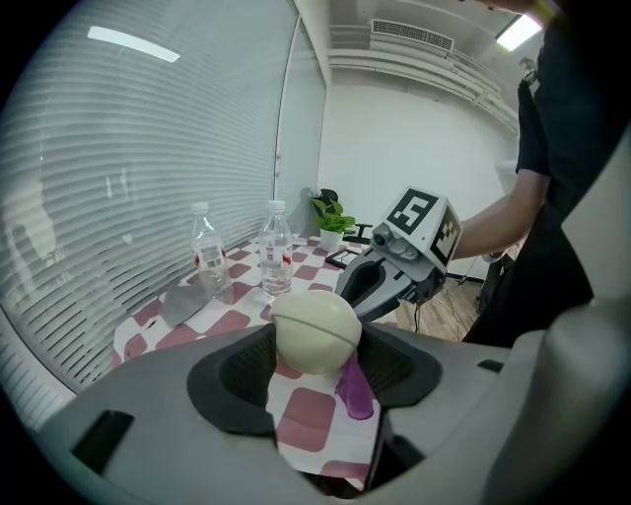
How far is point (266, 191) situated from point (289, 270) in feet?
2.171

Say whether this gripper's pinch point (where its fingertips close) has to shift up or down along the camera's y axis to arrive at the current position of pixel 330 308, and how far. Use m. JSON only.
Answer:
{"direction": "up", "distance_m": 0.024}

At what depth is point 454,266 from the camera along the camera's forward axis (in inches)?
76.40

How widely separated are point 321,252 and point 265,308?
1.194ft

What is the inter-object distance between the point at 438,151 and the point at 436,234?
2.356 m

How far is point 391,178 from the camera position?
167.6 cm

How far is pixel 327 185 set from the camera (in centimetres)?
186.7

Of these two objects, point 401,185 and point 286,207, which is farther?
point 401,185

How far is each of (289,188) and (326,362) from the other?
1.149 meters

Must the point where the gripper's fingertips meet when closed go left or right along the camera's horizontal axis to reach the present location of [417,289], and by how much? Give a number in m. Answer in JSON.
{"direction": "right", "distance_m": 0.105}

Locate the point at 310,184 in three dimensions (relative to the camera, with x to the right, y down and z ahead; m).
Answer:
(-0.072, -0.757, 1.590)

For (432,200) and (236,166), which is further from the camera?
(236,166)

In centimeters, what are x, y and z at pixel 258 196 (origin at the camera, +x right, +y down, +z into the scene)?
(-30.5, -29.3, 73.2)

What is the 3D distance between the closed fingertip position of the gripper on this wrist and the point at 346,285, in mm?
101

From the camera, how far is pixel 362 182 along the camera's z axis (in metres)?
1.776

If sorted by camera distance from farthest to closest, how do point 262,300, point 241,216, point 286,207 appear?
point 286,207 > point 241,216 > point 262,300

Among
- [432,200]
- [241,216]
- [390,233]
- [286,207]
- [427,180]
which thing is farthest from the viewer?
[427,180]

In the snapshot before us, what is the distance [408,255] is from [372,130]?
2.115m

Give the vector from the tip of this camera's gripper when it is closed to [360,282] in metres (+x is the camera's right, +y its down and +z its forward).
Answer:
(0.058, -0.007, 0.105)

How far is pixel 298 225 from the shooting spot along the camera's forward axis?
1428mm

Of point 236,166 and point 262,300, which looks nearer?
point 262,300

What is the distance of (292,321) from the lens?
3.04 inches

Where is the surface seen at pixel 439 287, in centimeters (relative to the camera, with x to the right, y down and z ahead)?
(15.3, 4.5, 15.2)

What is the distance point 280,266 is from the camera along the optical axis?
27.5cm

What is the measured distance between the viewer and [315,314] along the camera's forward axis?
2.84 inches

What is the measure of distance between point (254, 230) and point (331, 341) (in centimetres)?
78.1

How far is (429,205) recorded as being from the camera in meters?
0.131
